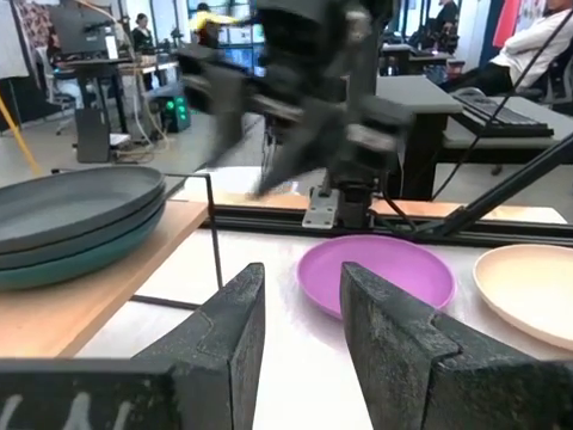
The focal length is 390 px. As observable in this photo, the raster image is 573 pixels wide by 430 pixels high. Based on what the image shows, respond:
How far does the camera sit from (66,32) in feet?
11.385

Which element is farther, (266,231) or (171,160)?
(171,160)

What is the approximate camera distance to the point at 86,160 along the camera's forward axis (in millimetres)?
3537

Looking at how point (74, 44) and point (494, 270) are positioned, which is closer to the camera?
point (494, 270)

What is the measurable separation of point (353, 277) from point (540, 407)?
0.056 metres

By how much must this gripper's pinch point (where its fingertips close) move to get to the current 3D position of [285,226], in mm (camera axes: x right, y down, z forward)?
(-7, -1, 548)

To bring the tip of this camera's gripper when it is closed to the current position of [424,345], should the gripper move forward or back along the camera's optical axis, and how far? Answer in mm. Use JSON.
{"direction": "back", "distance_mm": 48}

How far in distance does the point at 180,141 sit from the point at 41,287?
3.962 m

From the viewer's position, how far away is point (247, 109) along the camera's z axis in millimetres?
290

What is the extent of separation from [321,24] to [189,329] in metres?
0.232

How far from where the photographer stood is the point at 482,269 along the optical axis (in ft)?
1.658

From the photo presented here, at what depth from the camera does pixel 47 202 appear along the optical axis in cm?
35.3

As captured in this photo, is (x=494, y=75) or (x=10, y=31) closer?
(x=494, y=75)

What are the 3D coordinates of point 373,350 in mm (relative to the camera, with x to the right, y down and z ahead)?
(18, 28, 81)

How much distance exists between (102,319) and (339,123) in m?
0.213

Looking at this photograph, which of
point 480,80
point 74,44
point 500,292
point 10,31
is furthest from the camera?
point 10,31

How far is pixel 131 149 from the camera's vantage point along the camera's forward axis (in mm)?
3849

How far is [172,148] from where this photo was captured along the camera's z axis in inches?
150.04

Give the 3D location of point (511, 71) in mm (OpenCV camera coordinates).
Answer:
(1701, -1092, 3009)

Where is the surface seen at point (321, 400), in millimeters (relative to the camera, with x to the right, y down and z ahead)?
(32, 174, 361)

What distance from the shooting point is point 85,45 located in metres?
3.598

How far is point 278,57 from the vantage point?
0.283 meters

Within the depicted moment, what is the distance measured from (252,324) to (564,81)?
377.5cm

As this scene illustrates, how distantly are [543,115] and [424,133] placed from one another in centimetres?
37.9

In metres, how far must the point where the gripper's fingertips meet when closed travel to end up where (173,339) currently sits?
0.051

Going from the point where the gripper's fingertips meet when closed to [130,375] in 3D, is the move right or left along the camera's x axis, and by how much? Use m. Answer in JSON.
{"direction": "left", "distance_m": 0.019}

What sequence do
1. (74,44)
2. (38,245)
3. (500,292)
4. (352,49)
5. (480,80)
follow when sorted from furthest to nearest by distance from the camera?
(74,44)
(480,80)
(500,292)
(352,49)
(38,245)
